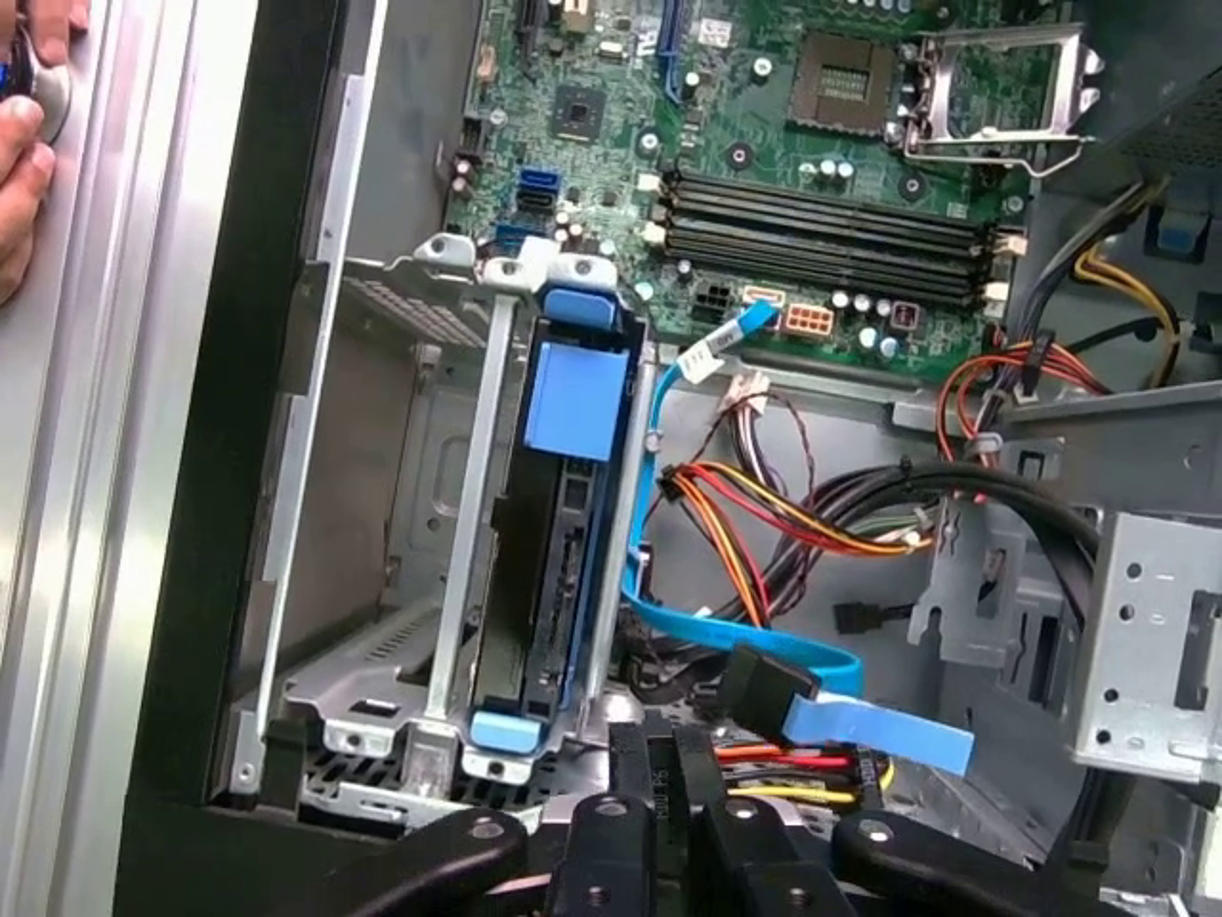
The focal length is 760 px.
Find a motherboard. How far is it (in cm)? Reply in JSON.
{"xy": [711, 144], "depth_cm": 32.9}
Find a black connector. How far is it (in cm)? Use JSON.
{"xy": [760, 686], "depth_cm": 13.6}
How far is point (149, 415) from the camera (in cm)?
35.3
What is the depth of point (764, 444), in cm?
33.9
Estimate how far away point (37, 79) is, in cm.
34.7
